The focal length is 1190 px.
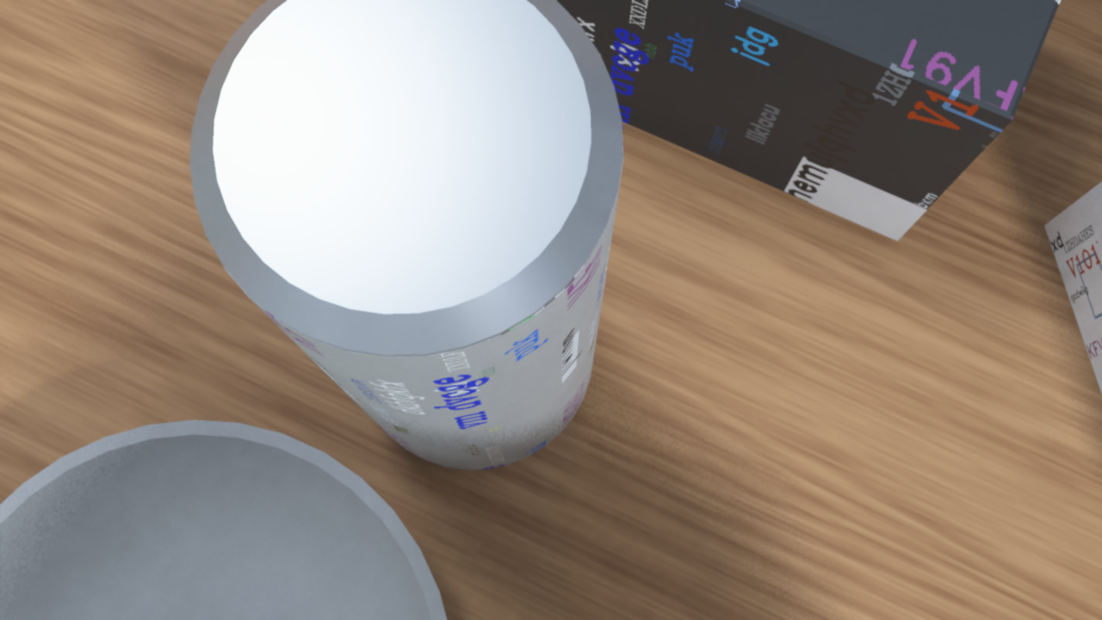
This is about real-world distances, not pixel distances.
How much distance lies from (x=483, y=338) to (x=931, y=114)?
117mm

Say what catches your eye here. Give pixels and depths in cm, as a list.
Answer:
- can (420,207): 13.9 cm

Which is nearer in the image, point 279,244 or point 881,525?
point 279,244

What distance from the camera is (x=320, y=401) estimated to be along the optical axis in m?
0.269

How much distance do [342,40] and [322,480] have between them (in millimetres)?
123

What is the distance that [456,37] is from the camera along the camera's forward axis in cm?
14.4

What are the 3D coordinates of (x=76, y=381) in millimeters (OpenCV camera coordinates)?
(-108, 16, 270)

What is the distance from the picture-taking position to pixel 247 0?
0.960ft

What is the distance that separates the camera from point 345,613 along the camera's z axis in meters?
0.253

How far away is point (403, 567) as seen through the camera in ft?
0.786

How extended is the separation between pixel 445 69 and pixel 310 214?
0.024 m

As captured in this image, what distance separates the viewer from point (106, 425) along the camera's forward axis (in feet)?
0.879

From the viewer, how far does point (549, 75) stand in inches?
5.61

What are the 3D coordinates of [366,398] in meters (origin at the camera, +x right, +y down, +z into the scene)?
(-0.028, 0.014, 0.181)

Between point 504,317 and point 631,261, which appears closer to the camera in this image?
point 504,317

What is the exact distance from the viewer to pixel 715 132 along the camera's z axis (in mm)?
266

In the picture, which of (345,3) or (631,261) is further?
(631,261)

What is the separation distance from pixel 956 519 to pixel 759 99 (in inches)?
4.05
